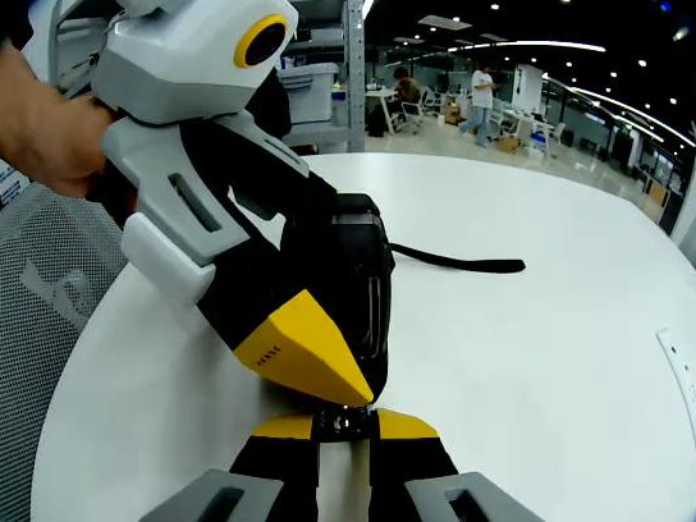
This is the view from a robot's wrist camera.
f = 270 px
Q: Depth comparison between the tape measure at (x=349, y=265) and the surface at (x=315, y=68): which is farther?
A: surface at (x=315, y=68)
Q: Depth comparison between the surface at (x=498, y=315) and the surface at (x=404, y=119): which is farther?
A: surface at (x=404, y=119)
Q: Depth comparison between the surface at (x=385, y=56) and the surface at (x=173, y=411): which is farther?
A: surface at (x=385, y=56)
